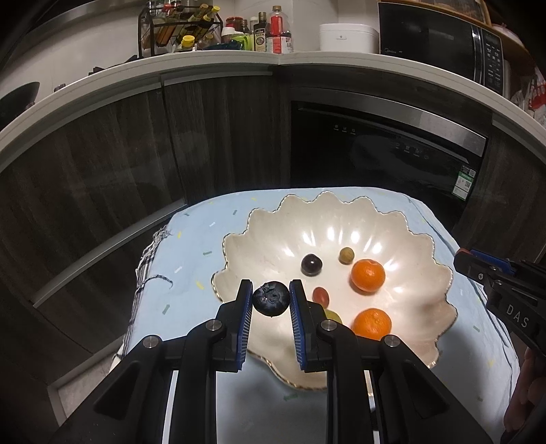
> Please determine how far apart pixel x=135, y=355 and pixel x=354, y=182 are.
A. 64.8 cm
B. 33.7 cm
C. 124.4 cm
A
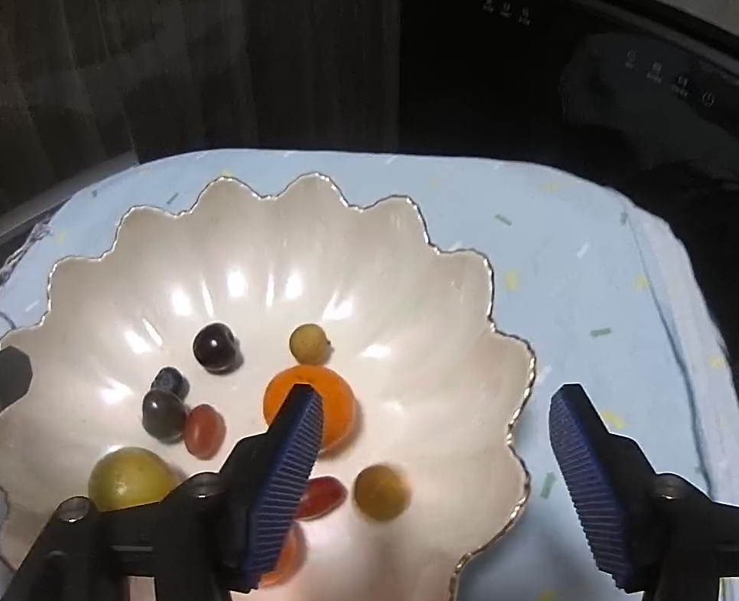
> Please determine how far apart pixel x=610, y=292 and pixel x=583, y=215 are.
A. 11.8 cm
B. 7.7 cm
C. 5.0 cm
B
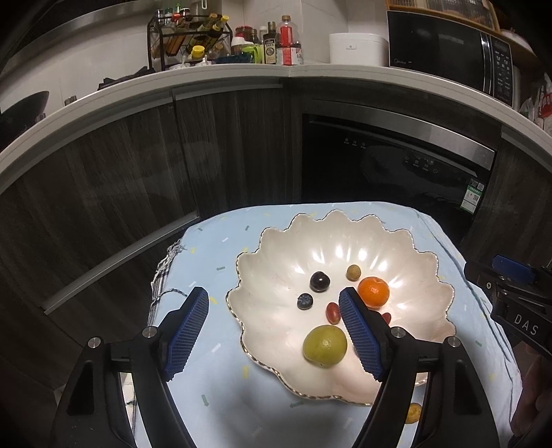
> Please determine how far apart pixel x=122, y=180 and pixel x=159, y=127 are.
A. 25.3 cm
B. 14.5 cm
C. 44.1 cm
D. 77.0 cm
B
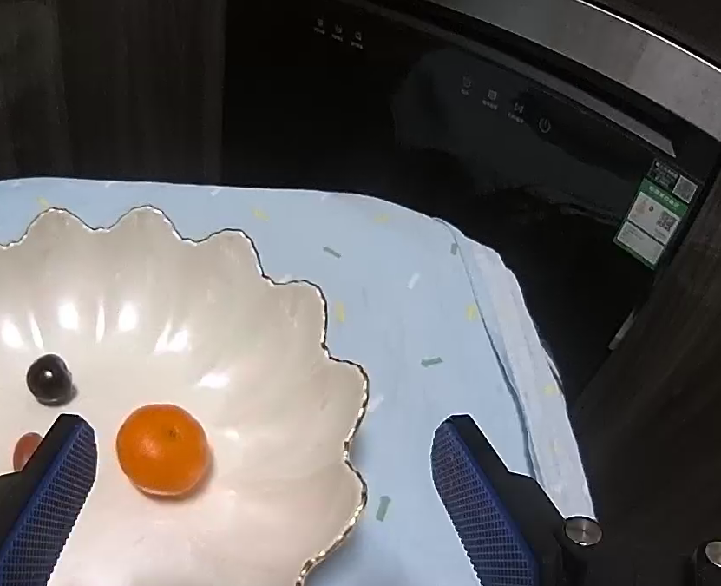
> Please determine how far apart pixel x=401, y=171 and pixel x=493, y=327 are.
A. 73.0 cm
B. 24.2 cm
C. 42.0 cm
B
